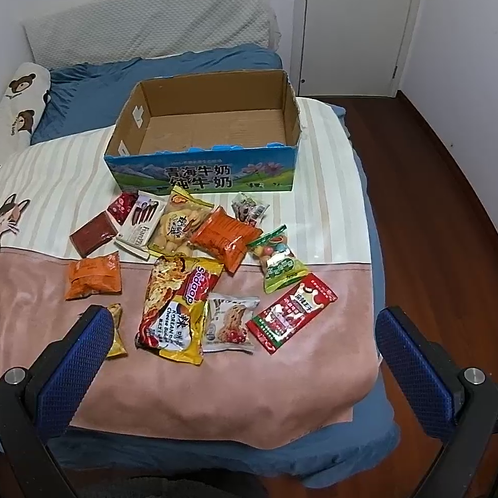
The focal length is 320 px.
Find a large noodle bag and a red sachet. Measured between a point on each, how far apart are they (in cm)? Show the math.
Large noodle bag: pixel (178, 310), depth ≈ 42.7 cm
Red sachet: pixel (293, 312), depth ≈ 43.8 cm
Offset in the image plane ≈ 16.3 cm
Depth offset = 43.8 − 42.7 = 1.1 cm
Distance = √(offset in the image plane² + depth offset²) = √(16.3² + 1.1²) = 16.3 cm
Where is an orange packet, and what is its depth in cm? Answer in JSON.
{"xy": [94, 277], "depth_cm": 46.0}
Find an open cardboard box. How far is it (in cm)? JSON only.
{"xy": [204, 172], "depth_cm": 50.6}
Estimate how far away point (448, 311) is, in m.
1.146
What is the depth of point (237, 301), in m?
0.439
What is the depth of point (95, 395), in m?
0.376
